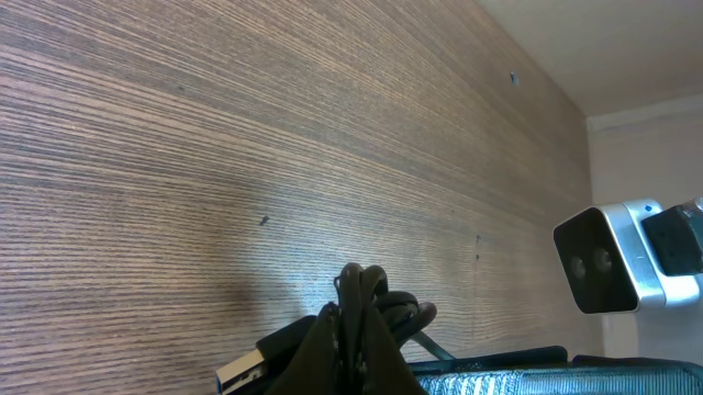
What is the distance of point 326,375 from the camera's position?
0.060 meters

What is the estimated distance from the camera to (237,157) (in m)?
0.195

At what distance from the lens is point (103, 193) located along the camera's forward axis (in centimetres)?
15.1

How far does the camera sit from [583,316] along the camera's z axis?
1.896 feet

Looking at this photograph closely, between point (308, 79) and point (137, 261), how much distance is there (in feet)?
0.482

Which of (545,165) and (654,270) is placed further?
(545,165)

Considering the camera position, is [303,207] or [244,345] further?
[303,207]

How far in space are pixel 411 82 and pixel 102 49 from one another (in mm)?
228

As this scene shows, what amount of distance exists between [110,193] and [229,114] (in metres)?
0.070

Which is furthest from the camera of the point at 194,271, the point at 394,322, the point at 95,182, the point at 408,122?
the point at 408,122

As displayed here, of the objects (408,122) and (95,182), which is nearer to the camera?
(95,182)

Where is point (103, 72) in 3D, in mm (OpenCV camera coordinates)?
(-109, -55, 155)

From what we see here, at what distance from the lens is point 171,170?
17.1 cm

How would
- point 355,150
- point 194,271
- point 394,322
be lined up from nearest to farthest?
point 394,322 < point 194,271 < point 355,150

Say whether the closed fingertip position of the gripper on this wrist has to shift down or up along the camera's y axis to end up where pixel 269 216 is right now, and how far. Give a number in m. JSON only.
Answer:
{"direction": "up", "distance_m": 0.023}

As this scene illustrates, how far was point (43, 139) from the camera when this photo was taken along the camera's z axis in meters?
0.139

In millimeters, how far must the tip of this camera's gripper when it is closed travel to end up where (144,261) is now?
113

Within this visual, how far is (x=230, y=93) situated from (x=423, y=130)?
0.589 ft

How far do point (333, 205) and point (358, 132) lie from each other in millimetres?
61

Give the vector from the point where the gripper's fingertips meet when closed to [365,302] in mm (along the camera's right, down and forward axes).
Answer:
(5, -4, 7)

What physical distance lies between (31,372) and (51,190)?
2.68 inches

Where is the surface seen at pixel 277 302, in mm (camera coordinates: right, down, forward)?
(-43, 59, 203)

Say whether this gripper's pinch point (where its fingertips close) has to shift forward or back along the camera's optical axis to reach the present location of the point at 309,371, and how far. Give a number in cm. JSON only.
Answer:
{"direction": "back", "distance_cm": 3.4}

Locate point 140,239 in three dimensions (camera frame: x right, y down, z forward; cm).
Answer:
(-9.5, 1.9, 15.8)

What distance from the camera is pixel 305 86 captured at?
232 mm

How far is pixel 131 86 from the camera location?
16.2 centimetres

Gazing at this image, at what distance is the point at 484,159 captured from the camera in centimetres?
39.2
